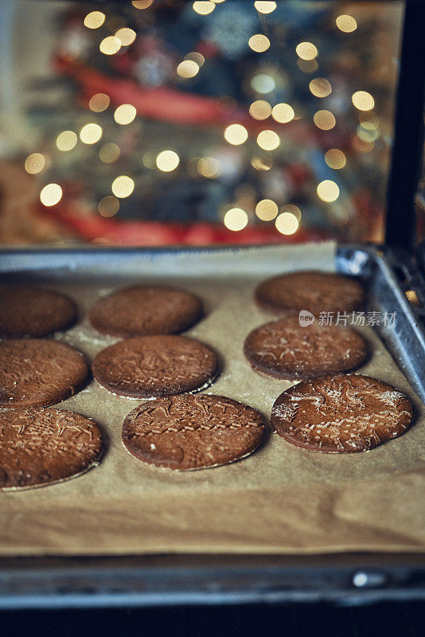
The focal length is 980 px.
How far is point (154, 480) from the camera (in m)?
0.56
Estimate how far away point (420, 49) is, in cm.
69.5
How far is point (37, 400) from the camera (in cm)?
63.1
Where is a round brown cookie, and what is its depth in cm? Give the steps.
Position in the image: (193, 431)
Endpoints: (122, 434), (263, 429)
Size in pixels = √((263 - 122)² + (434 - 429)²) = 141 px
True size ≈ 8.5 cm
Depth = focal length · true size / size in pixels = 980 · 8.5 / 141 = 59.1 cm
